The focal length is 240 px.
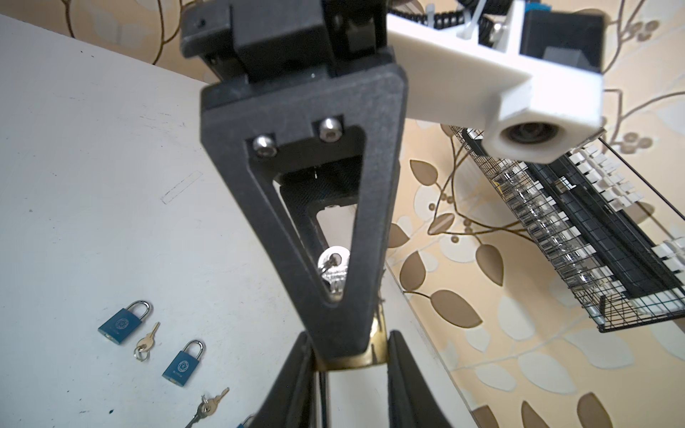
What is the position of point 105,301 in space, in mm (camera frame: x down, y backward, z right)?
(95, -261, -269)

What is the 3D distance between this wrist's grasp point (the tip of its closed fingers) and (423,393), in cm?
3.7

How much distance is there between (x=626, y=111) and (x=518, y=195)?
244 mm

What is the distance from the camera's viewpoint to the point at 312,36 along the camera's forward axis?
6.7cm

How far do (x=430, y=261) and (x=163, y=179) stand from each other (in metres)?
0.570

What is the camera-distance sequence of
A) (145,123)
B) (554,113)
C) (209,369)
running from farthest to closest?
(145,123), (209,369), (554,113)

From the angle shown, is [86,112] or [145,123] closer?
[86,112]

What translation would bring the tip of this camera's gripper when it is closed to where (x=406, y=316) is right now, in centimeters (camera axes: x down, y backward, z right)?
(19.1, -47.5, 13.1)

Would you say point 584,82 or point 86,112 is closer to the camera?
point 584,82

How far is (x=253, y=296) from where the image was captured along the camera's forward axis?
36.7 cm

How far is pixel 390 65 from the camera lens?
0.221 feet

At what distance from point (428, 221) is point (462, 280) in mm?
148

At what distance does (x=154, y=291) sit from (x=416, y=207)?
1.750 ft

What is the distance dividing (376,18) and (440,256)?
581mm

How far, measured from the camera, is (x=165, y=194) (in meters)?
0.371

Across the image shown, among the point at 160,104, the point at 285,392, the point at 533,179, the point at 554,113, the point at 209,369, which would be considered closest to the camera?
the point at 285,392

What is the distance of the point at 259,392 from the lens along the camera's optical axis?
0.992 ft

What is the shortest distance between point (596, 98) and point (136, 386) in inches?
15.61

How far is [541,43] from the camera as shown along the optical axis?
86 mm

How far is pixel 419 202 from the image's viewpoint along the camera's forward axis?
616mm

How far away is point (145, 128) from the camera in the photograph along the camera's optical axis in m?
0.414

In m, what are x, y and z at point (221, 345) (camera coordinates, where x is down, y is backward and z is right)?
(0.164, -0.305, -0.165)

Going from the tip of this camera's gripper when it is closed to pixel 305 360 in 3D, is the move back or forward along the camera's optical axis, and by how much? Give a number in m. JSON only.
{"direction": "back", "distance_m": 0.018}

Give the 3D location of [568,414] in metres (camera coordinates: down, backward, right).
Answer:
(0.365, -0.449, 0.405)

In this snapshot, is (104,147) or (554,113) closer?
(554,113)

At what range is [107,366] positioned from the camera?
0.236 metres

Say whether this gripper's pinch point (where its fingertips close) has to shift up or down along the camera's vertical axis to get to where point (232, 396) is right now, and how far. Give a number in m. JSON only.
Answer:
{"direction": "down", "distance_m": 0.158}
